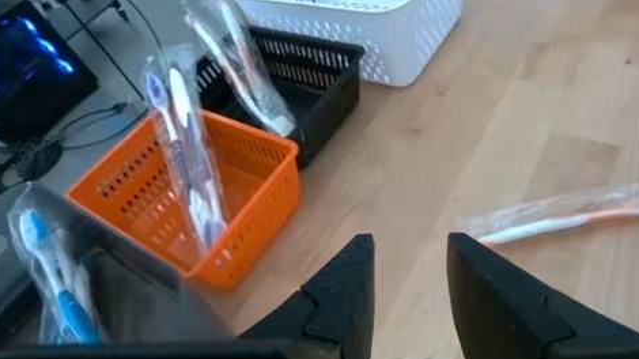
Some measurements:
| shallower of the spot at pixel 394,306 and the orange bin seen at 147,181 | spot at pixel 394,306 |
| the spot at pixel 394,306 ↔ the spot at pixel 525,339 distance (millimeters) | 214 |
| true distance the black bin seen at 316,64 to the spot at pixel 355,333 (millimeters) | 351 |
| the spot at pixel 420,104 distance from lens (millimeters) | 369 |
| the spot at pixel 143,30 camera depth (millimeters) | 2617 |
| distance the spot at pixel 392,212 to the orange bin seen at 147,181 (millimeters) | 205 |
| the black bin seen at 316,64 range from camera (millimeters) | 398 |
